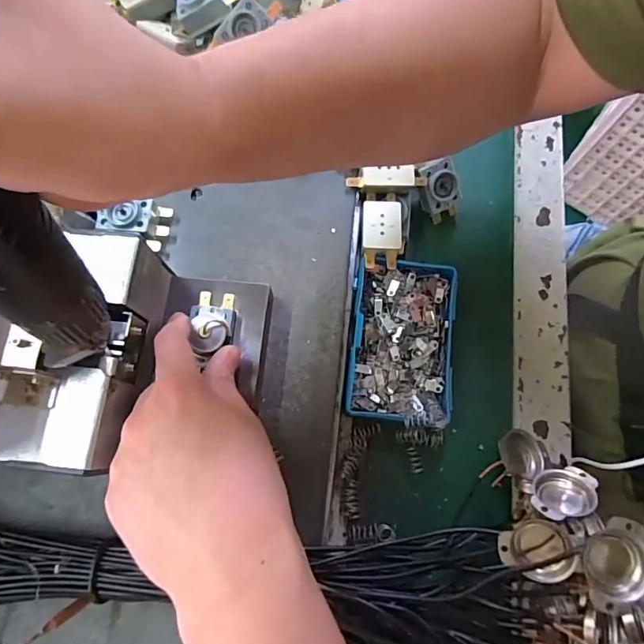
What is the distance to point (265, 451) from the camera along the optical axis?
0.22 metres

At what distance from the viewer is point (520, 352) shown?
351 millimetres

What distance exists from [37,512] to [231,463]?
7.19 inches

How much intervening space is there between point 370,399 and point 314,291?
0.277 ft

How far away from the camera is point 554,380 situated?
345 mm

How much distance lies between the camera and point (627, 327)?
34.9 cm

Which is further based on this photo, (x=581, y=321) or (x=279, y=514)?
(x=581, y=321)

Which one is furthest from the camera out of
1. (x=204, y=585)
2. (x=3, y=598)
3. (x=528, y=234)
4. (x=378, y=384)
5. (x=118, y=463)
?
(x=528, y=234)

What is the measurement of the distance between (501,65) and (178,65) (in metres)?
0.16

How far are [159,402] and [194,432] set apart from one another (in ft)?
0.08

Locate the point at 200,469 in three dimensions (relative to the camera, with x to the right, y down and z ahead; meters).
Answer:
(-0.052, 0.063, 0.199)

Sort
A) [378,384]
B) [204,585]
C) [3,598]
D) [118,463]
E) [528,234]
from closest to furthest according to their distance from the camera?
1. [204,585]
2. [118,463]
3. [3,598]
4. [378,384]
5. [528,234]

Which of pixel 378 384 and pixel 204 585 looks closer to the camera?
pixel 204 585

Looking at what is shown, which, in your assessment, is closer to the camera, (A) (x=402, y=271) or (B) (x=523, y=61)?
(B) (x=523, y=61)

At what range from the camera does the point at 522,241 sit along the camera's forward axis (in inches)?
14.68

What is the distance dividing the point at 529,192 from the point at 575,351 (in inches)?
5.16

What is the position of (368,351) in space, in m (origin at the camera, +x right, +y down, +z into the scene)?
(0.033, 0.021, 0.339)

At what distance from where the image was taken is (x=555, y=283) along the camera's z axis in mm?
365

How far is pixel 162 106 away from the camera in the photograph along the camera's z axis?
0.400ft

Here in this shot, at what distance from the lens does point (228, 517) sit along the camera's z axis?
18.7 cm

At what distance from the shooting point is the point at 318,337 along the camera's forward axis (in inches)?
12.67

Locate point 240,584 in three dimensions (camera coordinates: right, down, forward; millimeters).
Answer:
(-31, 98, 176)

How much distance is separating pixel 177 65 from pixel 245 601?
0.18 meters
